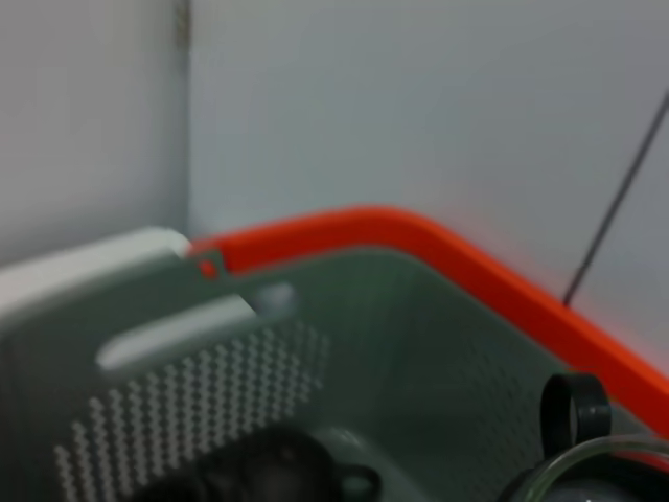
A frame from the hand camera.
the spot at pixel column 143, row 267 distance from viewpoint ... 12 in.
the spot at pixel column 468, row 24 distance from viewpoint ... 13 in.
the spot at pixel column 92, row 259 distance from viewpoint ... 24 in.
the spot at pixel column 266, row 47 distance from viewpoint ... 18 in.
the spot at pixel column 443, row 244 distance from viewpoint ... 14 in.
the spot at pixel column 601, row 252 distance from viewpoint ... 12 in.
